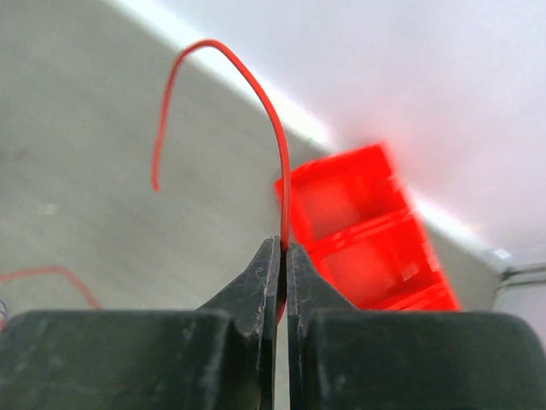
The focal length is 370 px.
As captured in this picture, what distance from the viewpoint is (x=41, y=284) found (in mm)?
493

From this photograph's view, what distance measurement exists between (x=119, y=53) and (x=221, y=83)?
0.552 feet

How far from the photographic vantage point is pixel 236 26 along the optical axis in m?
0.562

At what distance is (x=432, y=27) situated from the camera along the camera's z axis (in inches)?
15.61

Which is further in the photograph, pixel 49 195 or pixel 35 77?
pixel 35 77

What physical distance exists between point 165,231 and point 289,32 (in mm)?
334

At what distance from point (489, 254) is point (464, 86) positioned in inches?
14.54

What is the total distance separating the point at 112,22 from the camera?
625mm

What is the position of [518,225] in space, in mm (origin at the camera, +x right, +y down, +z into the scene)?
(395, 34, 572)

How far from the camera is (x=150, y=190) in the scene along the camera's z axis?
1.832 ft

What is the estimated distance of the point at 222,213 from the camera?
1.878 ft

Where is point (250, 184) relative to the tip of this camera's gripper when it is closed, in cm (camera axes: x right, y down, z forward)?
(-4.0, -4.9, 44.7)

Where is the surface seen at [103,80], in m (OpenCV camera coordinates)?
(-0.266, -0.196, 0.592)

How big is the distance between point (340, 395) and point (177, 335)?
0.015m

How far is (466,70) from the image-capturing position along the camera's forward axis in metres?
0.413

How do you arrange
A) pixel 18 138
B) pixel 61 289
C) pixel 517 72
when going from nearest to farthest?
pixel 517 72
pixel 61 289
pixel 18 138

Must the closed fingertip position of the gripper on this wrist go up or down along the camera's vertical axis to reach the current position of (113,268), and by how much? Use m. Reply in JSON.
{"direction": "down", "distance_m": 0.070}

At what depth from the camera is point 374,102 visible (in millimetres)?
533

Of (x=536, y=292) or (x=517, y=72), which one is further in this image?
(x=536, y=292)

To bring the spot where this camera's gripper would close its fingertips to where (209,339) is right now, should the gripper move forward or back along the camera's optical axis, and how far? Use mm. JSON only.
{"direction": "back", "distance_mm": 115}

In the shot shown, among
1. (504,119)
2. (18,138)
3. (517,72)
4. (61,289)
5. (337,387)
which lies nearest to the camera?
(337,387)

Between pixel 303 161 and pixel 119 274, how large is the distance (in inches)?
13.21

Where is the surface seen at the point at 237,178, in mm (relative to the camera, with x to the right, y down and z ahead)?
(-56, -42, 594)

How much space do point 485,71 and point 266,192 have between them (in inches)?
13.53

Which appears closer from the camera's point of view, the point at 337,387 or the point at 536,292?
the point at 337,387

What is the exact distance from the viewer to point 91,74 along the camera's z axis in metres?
0.590

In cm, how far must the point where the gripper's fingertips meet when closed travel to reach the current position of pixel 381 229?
42.0
